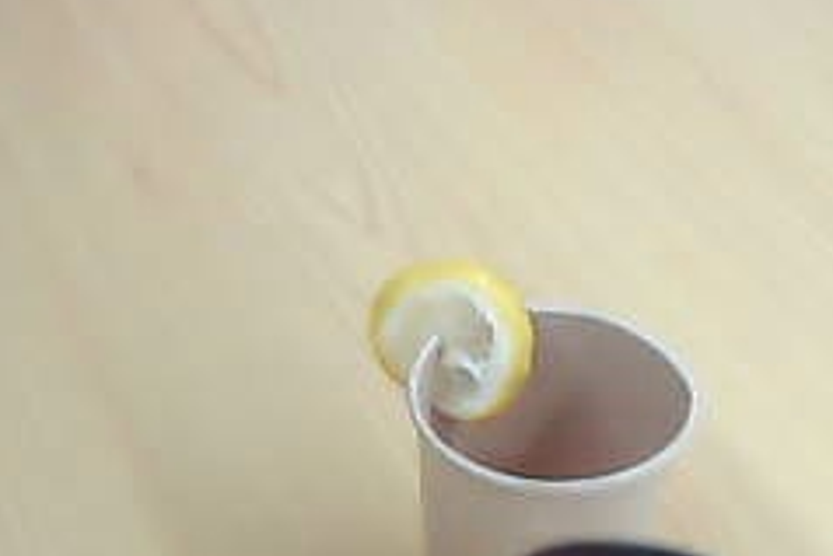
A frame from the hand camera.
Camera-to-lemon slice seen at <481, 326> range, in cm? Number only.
41.8

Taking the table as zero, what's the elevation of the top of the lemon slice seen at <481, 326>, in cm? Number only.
10.8

